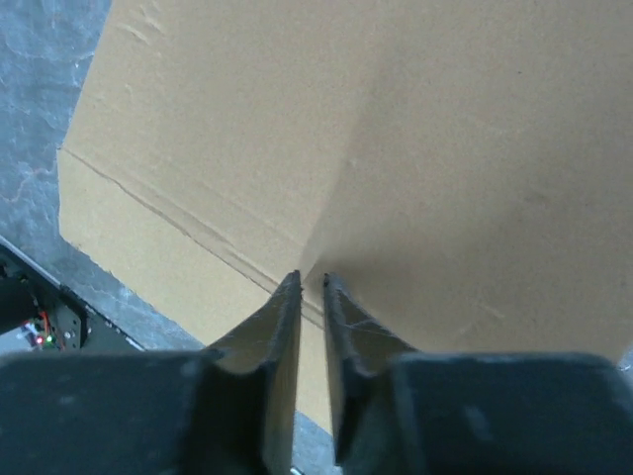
Which has the larger depth value, the spot at pixel (144, 326) or the spot at pixel (576, 206)?
the spot at pixel (144, 326)
Which has the larger depth value, the spot at pixel (102, 188) or the spot at pixel (281, 88)?
the spot at pixel (102, 188)
Which has the larger depth value, the spot at pixel (409, 177) or the spot at pixel (266, 241)?
the spot at pixel (266, 241)
Camera distance of the spot at pixel (365, 300)? No need to be exact.
15 cm
Let me check the distance from the spot at pixel (576, 206) to the spot at pixel (409, 177). No need to be exact.
5 cm
